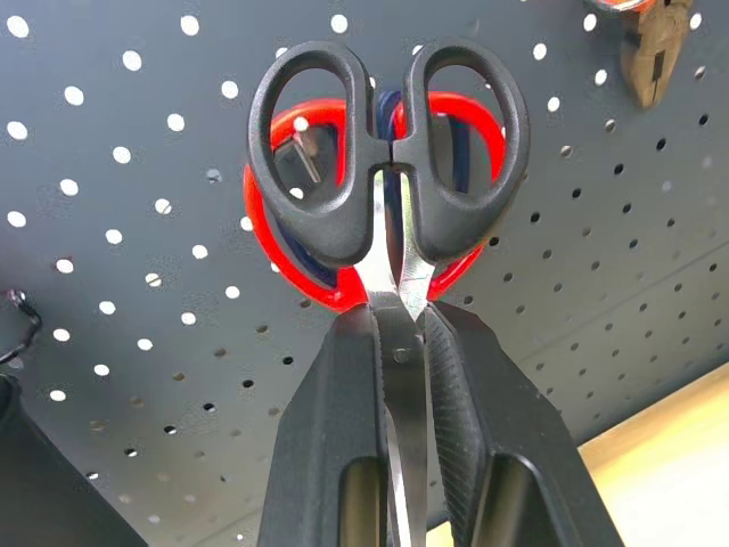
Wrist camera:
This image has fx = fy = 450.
- What distance separates pixel (589, 446) from the camera?
- Approximately 31.2 centimeters
- What's the camera's distance to the black-handled scissors at (388, 149)?
- Approximately 9.0 centimeters
- Of pixel (85, 368) and pixel (460, 24), which has the smaller depth?
- Pixel (460, 24)
- Let me know the depth of pixel (324, 296).
- Approximately 17.5 centimeters
